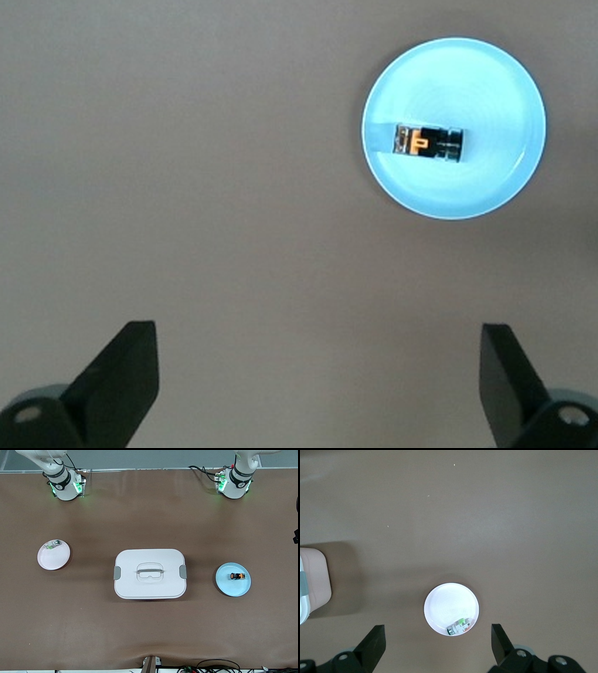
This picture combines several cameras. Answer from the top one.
Question: How far apart sideways are the gripper tips and the light blue plate at (491, 106), and in what direction in centimeters? Positive means right.
Answer: +15.3

Question: Could you work out how far sideways the hand must move to line up with the orange switch at (431, 141) in centimeters? Use signs: + is right.
Answer: +8.7

Question: would 30 cm of forward travel leave the gripper short of the light blue plate at (491, 106)
Reply YES or NO.
Answer: YES

Question: Measured only along the gripper's pointing direction, how far away from the fingertips is the orange switch at (431, 141) in centimeters?
Answer: 38.2

